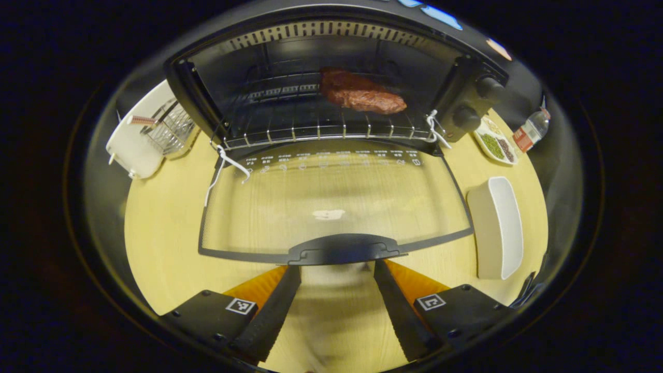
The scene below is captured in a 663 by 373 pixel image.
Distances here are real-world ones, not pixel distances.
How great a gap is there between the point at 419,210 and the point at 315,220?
11.4cm

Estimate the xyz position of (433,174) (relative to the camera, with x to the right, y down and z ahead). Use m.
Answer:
(0.130, -0.020, 0.184)

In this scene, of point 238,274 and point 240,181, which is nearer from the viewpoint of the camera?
point 238,274

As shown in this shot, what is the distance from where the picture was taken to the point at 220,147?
0.158 m

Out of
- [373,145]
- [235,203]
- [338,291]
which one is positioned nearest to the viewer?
[338,291]

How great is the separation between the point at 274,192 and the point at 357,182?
92 millimetres

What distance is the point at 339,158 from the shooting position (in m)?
0.192

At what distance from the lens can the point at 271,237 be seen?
0.503 ft

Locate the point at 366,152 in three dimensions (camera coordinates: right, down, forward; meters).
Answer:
(0.042, -0.050, 0.196)

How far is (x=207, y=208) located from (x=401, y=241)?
0.761ft

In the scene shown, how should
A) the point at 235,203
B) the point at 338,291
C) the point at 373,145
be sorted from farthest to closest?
the point at 373,145
the point at 235,203
the point at 338,291

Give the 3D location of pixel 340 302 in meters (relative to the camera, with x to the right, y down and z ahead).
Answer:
(0.008, 0.127, 0.127)

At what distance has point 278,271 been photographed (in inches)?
4.64

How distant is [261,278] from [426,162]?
0.759 ft

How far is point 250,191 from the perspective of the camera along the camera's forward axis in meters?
0.176

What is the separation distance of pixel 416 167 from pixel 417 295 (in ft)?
0.543

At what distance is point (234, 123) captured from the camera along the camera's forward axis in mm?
170

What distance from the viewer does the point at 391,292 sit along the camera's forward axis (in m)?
0.086

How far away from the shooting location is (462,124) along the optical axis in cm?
13.4

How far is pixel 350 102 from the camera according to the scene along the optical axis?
0.442 ft

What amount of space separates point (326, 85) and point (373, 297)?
0.263 m

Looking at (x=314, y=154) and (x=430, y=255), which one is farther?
(x=314, y=154)

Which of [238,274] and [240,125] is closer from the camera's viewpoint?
[238,274]
